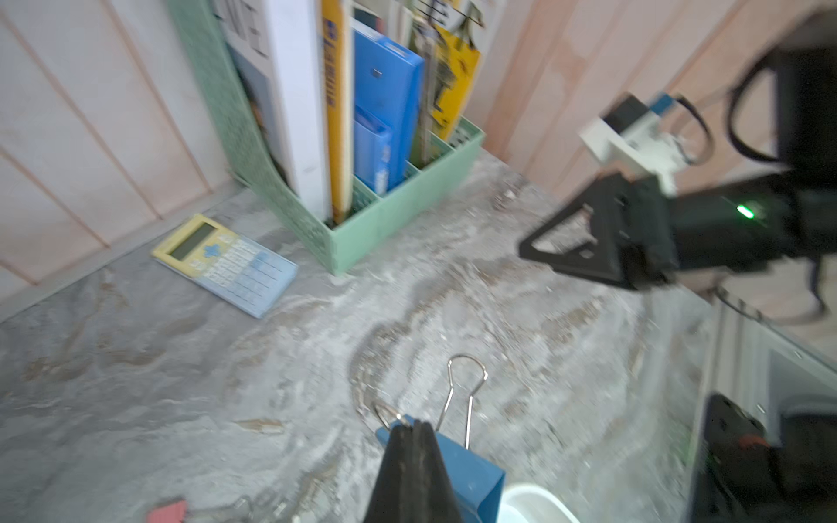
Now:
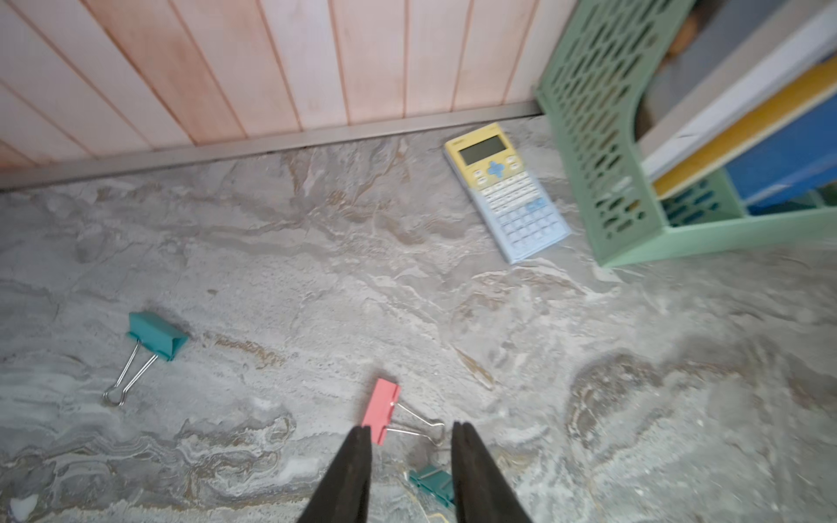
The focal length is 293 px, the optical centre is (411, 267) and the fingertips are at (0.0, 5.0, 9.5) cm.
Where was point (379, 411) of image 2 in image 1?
out of view
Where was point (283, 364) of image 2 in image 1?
out of view
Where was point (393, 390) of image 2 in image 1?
[175, 510]
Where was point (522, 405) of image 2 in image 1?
[315, 423]
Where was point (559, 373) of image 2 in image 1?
[335, 375]
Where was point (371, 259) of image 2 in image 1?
[106, 403]
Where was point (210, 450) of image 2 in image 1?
out of view
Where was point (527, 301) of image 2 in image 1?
[287, 338]
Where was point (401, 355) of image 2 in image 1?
[178, 469]
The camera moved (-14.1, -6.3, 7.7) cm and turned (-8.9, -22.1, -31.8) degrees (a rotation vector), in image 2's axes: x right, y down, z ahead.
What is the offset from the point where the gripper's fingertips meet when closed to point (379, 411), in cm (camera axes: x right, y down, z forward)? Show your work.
In image 1: out of view, so can't triangulate
Depth ≈ 27.0 cm
Right of the camera ≈ -2.9 cm
Down from the camera ≈ 12.4 cm
From the fingertips = (right, down, depth) − fingertips = (-2.9, 12.4, 27.0) − (0.0, 5.0, 9.5) = (-2.9, 7.4, 17.5) cm
Between the fingers? no
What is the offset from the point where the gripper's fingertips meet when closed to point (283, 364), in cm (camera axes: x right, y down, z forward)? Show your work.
In image 1: out of view, so can't triangulate
Depth ≈ 28.9 cm
Right of the camera ≈ -12.6 cm
Down from the camera ≈ 8.9 cm
From the fingertips = (right, down, depth) − fingertips = (-12.6, 8.9, 28.9) − (0.0, 5.0, 9.5) = (-12.6, 3.9, 19.4) cm
Between the fingers? no
